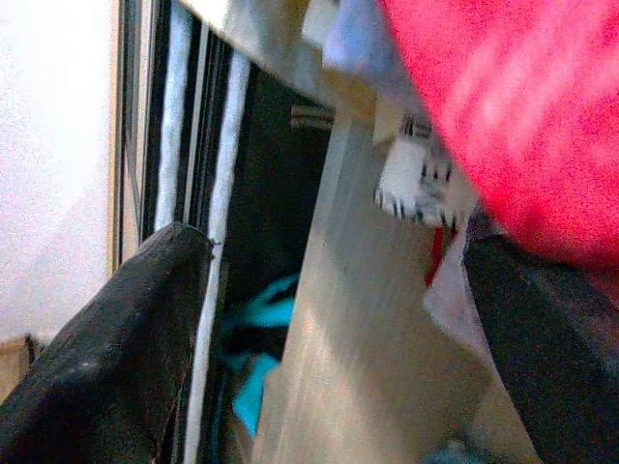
If I'm looking through this camera, how far away is the surface at (x=444, y=114), in centimeters? Just the number.
8.1
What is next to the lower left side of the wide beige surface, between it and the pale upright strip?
A teal, cloth-like item
Can you tell how far the red garment located at (x=522, y=105) is from the camera, in centimeters? Just the number.
7.0
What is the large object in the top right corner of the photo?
It is a piece of bright red or pinkish-red fabric.
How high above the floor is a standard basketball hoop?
10 feet (about 3.05 m)
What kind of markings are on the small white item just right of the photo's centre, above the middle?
Dark, blurry markings
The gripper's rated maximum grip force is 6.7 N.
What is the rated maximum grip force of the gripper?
The gripper's rated maximum grip force is 6.7 N.
Tell me how far into the scene the surface at (x=179, y=356) sits, measured from the camera. (Unit: centimeters) Just the number.
7.9
